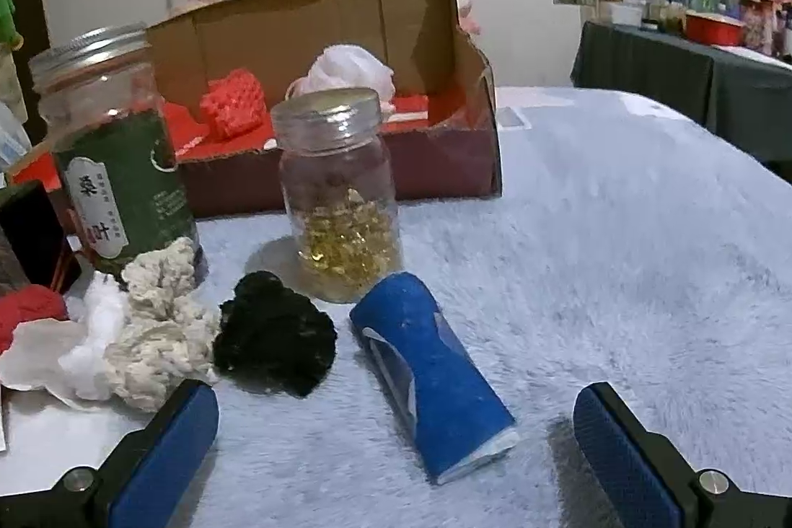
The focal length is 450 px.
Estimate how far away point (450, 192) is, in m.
0.238
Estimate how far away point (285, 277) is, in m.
0.195
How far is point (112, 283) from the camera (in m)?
0.152
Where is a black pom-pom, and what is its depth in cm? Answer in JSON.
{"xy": [274, 338], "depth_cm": 13.2}
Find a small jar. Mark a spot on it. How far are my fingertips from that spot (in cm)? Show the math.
Where the fingertips would meet: at (396, 382), depth ≈ 12.9 cm
Small jar: at (334, 156), depth ≈ 14.9 cm
Ahead = object depth − fingertip depth = 14.9 − 12.9 = 2.0 cm
Right of the fingertips ≈ -2.1 cm
Down from the fingertips ≈ -7.2 cm
Distance = √(ahead² + right² + down²) = √(2.0² + (-2.1)² + (-7.2)²) = 7.8 cm
